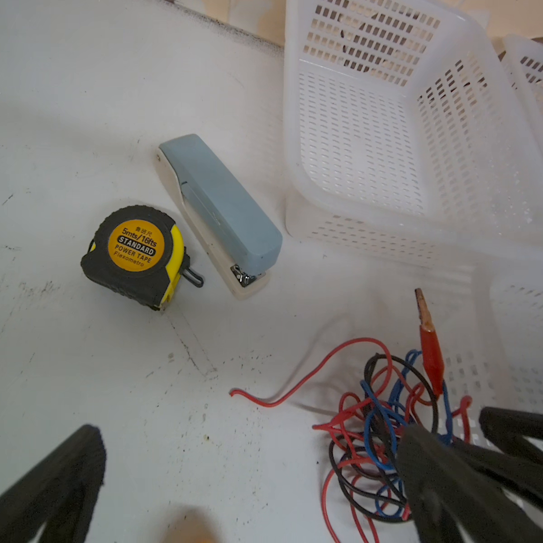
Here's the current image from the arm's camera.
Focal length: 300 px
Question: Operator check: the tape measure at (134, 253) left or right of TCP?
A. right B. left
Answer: B. left

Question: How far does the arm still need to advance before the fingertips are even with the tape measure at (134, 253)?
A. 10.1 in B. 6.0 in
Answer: B. 6.0 in

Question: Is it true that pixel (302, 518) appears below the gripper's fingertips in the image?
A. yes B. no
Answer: A. yes

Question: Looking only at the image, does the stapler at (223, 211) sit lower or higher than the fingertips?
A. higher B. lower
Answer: A. higher

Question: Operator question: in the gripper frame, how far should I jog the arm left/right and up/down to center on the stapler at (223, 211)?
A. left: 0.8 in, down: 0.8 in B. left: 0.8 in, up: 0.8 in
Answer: B. left: 0.8 in, up: 0.8 in

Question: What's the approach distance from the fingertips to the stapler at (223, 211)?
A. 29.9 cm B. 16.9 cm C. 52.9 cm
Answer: B. 16.9 cm

